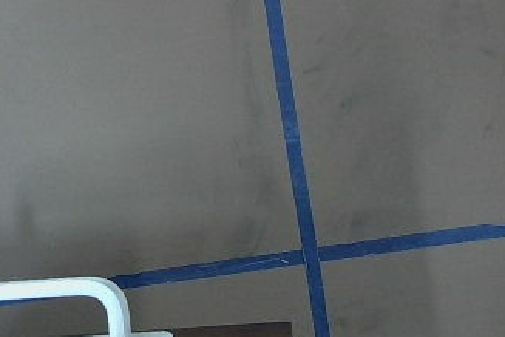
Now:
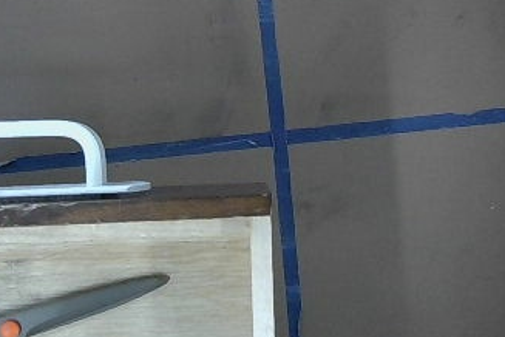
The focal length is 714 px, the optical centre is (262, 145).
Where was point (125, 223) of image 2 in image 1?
out of view
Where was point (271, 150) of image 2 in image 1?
[303, 268]
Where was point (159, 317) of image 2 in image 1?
out of view
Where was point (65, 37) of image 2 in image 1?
[99, 166]
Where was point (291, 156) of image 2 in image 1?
[324, 273]
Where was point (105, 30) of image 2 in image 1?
[137, 157]
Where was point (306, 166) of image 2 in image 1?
[340, 282]
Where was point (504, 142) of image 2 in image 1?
out of view
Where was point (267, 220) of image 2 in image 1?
out of view
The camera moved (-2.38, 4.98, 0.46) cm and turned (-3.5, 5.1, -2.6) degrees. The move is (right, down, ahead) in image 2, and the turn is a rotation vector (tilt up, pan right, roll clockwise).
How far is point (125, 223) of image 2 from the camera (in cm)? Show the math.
Match in image 1: out of view, so can't triangulate
Depth by eye ≈ 29.7 cm
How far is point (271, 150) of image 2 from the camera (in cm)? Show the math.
Match in image 1: (303, 268)
Lens distortion: small
Corrected for the turn = (303, 268) rotated by (3.5, -5.1, 2.6) degrees = (235, 224)
Shift in y = 224 − 150 = 74 px
Pixels from centre = 224 − 145 = 79 px
Depth = (focal length × move down − pixels from centre × move ahead) ÷ shift = (714 × 4.98 − 79 × 0.46) ÷ 74 = (3555.72 − 36.34) ÷ 74 = 3519.38 ÷ 74 = 47.6 cm
